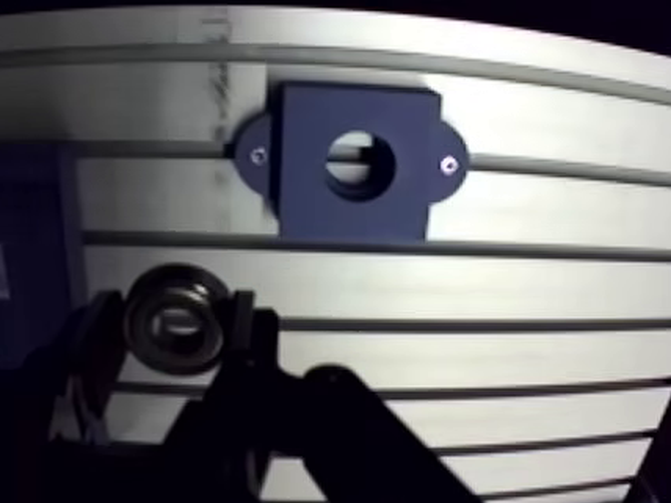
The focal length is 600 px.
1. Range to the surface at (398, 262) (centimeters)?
About 33.3 centimeters.
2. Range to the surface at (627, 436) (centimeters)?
About 41.3 centimeters.
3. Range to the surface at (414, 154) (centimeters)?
About 28.3 centimeters.
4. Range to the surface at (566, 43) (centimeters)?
About 29.1 centimeters.
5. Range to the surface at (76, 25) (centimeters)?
About 26.5 centimeters.
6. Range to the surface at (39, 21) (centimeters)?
About 26.2 centimeters.
